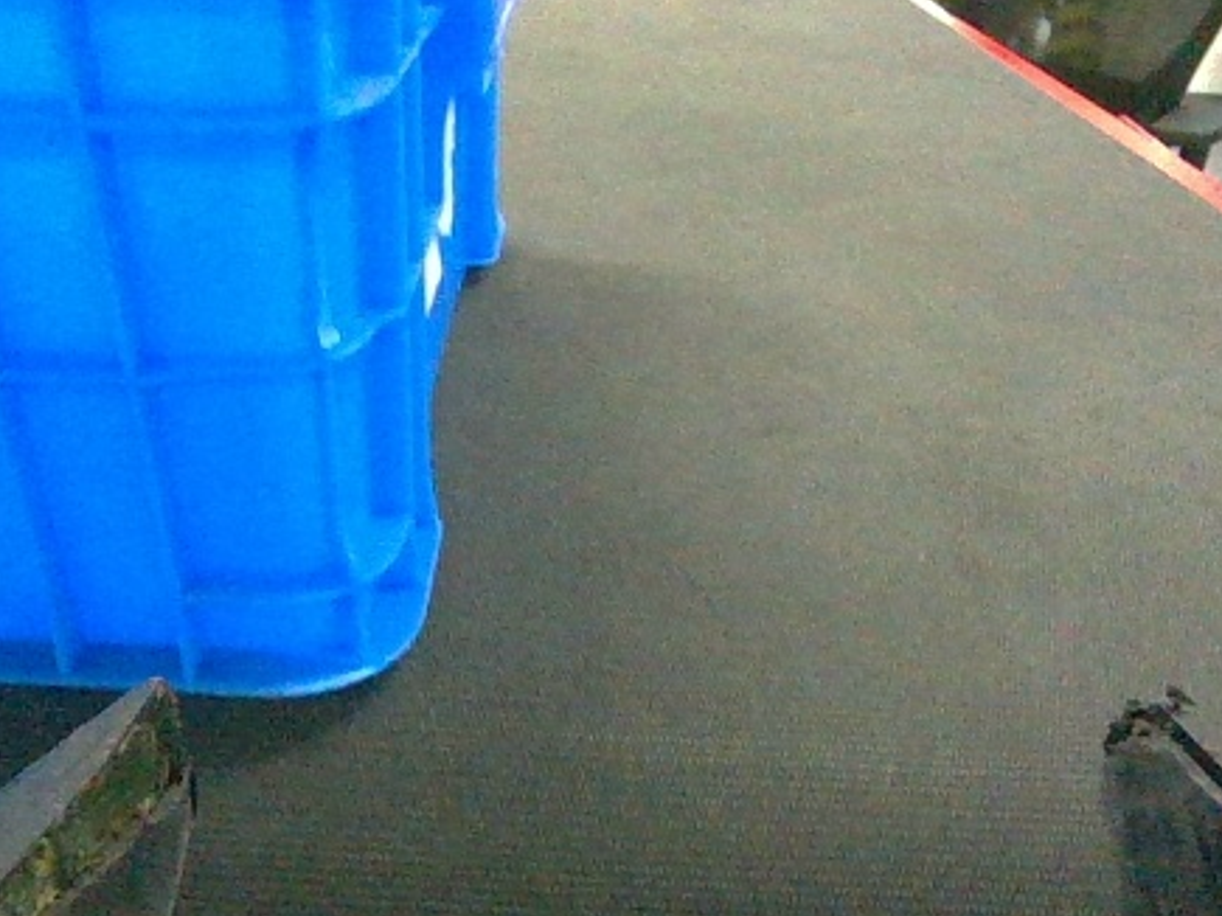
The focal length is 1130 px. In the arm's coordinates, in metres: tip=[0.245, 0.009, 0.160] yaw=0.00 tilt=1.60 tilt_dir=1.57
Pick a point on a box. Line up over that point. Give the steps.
Box: at (23, 240)
Where the gripper would land: below the image
Gap right in the image ≈ -0.106 m
Gap up in the image ≈ 0.122 m
Image right, in the arm's axes = (cos(yaw), sin(yaw)) = (cos(0.00), sin(0.00)) = (1.000, 0.000)
Image up, in the arm's axes = (-sin(yaw), cos(yaw)) = (0.000, 1.000)
Move = gap right × image right + gap up × image up = -0.106 × (1.000, 0.000) + 0.122 × (0.000, 1.000) = (-0.106, 0.122) m
Goal = tip + move = (0.245, 0.009) + (-0.106, 0.122) = (0.139, 0.131) m
Length of the move = √((-0.106)² + 0.122²) = 0.162 m
Lined up already (within 0.02 m)? 0.162 ≥ 0.02, so no
